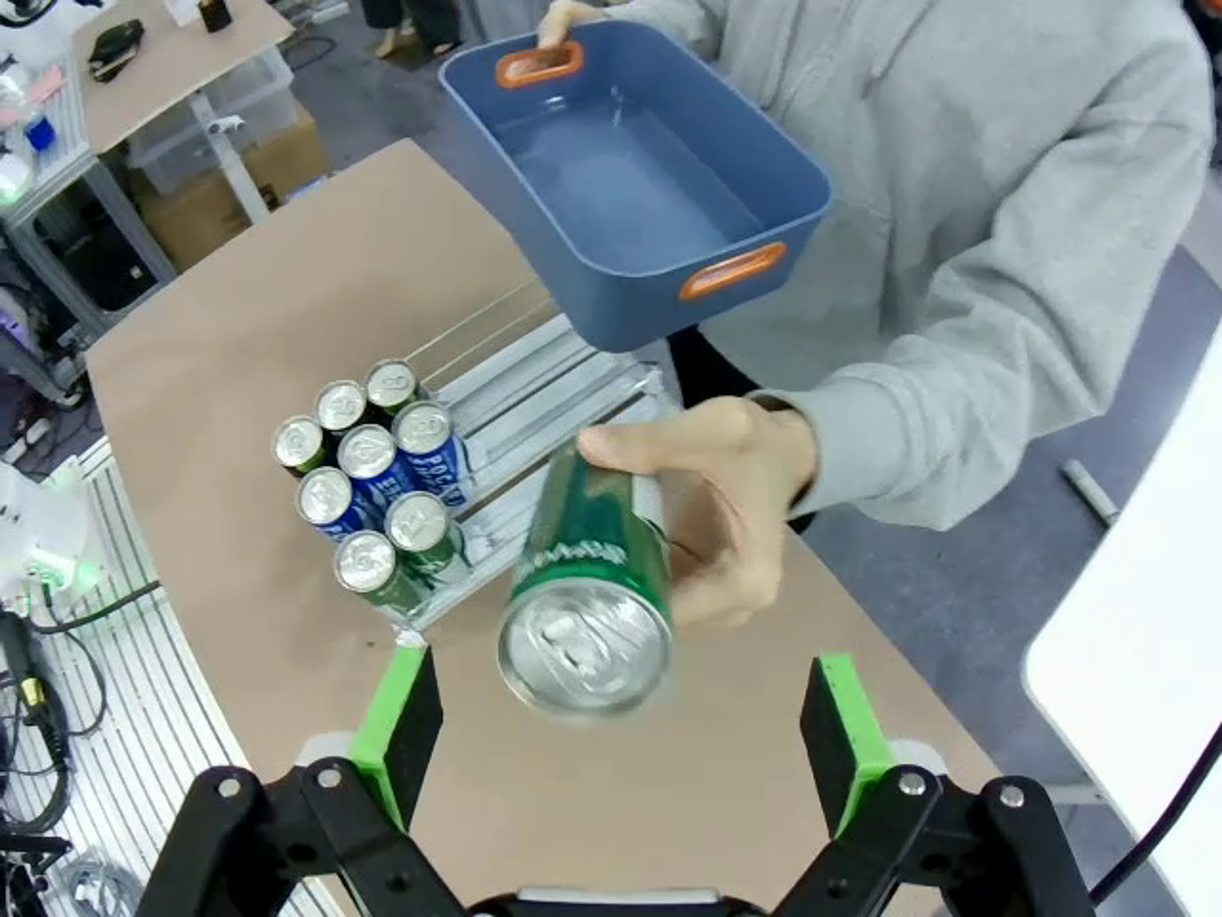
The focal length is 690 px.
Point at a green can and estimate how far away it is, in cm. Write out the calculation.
Location: (422, 530)
Edge pixels: (405, 555), (456, 522)
Size in the image = √((456 − 405)² + (555 − 522)²) = 61 px
Real size ≈ 5.0 cm
Depth = focal length × real size / size in the image = 690 × 5.0 / 61 = 56.6 cm
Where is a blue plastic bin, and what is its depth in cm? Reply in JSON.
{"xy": [655, 199], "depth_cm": 53.4}
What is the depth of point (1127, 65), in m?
0.306
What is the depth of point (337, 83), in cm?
233.6
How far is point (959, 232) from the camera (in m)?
0.487
